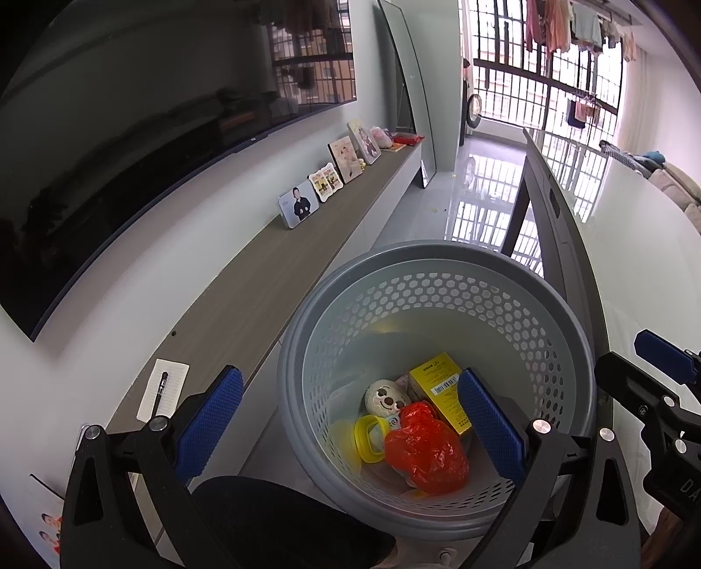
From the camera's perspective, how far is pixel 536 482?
42 mm

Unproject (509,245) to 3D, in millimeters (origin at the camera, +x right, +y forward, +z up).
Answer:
(706, 1031, 211)

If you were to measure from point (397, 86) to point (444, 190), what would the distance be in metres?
0.864

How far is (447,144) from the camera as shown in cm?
191.3

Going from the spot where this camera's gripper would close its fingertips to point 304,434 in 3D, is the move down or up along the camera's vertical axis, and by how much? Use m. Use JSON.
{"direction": "down", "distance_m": 0.054}

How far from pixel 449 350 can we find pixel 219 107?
2.352ft

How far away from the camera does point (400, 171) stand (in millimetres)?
1226

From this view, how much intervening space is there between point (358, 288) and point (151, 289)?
0.591 meters

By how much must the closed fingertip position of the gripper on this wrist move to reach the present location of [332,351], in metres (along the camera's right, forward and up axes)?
(-0.018, 0.136, -0.023)

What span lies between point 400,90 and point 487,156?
1.495 m

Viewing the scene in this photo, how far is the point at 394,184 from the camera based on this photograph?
117.5 cm

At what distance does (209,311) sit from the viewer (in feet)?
2.171

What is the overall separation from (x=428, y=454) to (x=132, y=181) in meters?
0.650

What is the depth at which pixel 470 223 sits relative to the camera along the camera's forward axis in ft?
5.046

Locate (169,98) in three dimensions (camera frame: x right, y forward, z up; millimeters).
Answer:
(-382, 356, 412)

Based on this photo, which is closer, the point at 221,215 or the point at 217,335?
the point at 217,335

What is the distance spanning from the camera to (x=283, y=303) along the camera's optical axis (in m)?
0.661

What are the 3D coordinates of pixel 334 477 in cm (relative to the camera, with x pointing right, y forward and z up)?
(-0.9, 13.0, -10.8)

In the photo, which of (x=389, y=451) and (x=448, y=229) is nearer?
(x=389, y=451)

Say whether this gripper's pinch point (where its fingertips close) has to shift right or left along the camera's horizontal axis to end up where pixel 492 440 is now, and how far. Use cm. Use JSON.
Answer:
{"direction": "right", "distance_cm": 5.0}

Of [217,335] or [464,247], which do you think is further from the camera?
[217,335]

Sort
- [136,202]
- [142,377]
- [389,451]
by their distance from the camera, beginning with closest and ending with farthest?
[389,451]
[136,202]
[142,377]

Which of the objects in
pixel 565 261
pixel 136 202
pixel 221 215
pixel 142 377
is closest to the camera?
pixel 565 261

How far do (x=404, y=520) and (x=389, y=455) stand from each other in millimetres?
148

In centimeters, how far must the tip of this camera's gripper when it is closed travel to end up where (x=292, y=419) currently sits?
6.7

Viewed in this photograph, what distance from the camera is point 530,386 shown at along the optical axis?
0.232m

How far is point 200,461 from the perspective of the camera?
0.063m
